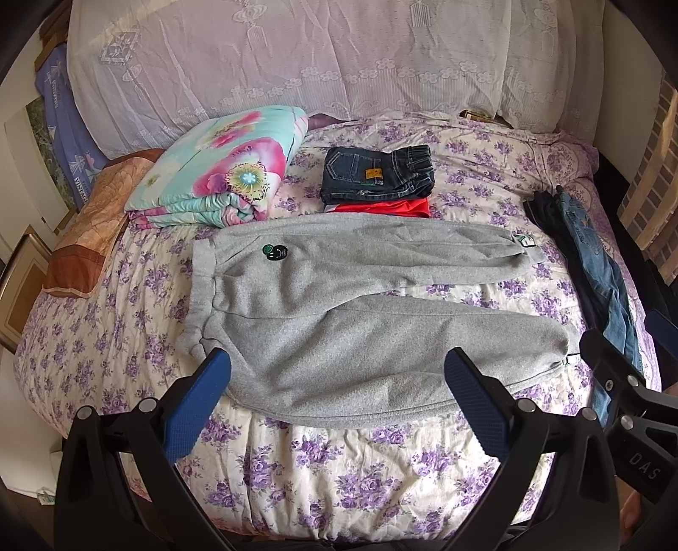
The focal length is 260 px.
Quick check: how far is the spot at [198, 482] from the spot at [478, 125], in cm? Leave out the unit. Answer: 97
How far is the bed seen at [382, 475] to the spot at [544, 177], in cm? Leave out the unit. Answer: 82
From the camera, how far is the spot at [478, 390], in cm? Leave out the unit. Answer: 8
